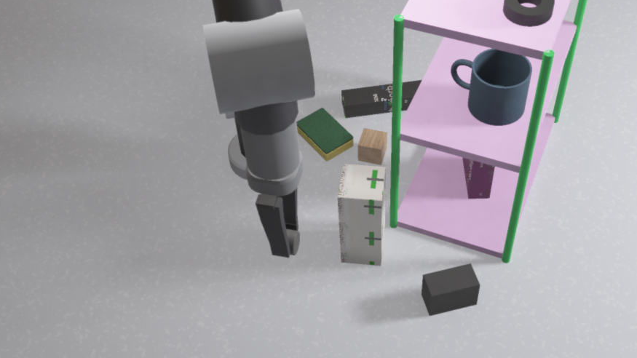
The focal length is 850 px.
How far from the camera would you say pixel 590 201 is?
4.963 ft

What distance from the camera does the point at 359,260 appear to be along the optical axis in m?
1.444

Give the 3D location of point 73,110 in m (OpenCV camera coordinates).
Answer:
(-0.501, -0.141, 1.730)

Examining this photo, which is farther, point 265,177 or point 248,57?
point 265,177

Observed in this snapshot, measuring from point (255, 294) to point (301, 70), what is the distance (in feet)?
2.295

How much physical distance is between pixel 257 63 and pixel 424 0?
0.443m

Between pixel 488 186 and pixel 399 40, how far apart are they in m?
0.424

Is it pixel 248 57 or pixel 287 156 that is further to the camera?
pixel 287 156

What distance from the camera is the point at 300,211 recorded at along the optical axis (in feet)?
5.029

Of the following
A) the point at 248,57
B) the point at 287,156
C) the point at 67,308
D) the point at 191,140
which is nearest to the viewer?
the point at 248,57

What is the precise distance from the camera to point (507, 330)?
4.451ft

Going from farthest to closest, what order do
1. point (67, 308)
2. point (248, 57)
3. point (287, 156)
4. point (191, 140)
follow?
point (191, 140) > point (67, 308) > point (287, 156) > point (248, 57)

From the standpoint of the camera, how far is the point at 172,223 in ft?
5.023

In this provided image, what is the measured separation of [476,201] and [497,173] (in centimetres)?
7.7

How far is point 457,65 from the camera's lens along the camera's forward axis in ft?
4.317

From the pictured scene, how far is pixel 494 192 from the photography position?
1.518 m

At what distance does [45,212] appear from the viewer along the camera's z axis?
1563 mm

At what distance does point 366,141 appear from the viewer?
157.2 centimetres

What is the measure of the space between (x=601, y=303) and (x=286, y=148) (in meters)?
0.732

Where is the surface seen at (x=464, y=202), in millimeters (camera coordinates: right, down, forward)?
(261, 42, 1507)

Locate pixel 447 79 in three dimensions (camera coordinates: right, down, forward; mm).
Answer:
(211, -163, 1384)

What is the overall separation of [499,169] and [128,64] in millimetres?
814
